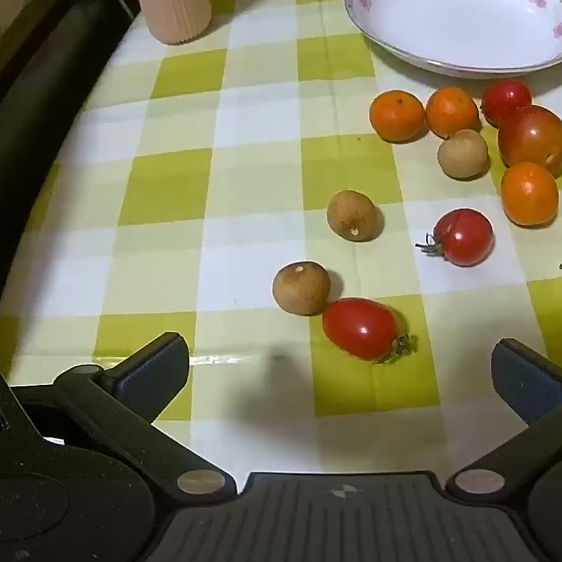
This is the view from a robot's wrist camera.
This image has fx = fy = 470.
(1) the oblong red tomato at (360, 326), width
Solution: That'd be about 0.025 m.
(2) Depth reading at the white flowered plate?
Solution: I'd say 0.350 m.
